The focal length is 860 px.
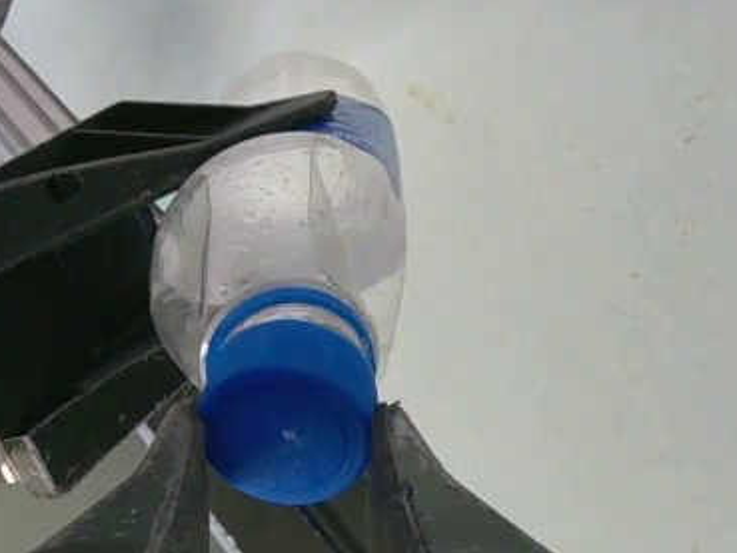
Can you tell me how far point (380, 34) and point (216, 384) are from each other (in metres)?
0.377

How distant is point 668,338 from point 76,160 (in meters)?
0.264

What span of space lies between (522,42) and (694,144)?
0.099 metres

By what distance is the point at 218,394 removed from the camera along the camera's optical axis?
135mm

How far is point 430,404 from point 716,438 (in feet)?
0.464

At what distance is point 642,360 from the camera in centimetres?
39.5

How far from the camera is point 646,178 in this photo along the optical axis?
0.395 m

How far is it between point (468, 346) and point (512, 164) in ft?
0.307

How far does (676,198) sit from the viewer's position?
38.8 cm

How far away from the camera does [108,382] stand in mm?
232

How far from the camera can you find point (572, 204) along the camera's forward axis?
0.416m

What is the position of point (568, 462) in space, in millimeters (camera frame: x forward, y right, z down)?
(414, 94, 89)

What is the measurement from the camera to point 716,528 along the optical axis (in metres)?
0.375

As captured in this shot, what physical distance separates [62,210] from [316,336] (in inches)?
4.39

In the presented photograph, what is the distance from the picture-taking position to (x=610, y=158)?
0.405 metres

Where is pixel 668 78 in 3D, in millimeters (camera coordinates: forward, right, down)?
(391, 130, -86)

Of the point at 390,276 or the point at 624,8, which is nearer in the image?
the point at 390,276

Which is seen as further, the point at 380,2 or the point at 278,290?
the point at 380,2

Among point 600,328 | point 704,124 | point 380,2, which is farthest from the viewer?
point 380,2

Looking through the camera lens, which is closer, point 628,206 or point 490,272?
point 628,206

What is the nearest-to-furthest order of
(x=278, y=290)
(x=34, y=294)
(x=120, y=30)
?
(x=278, y=290) → (x=34, y=294) → (x=120, y=30)

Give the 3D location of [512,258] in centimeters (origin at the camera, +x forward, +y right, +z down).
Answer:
(43.2, 7.0, -0.8)

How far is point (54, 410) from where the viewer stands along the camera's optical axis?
0.728 ft
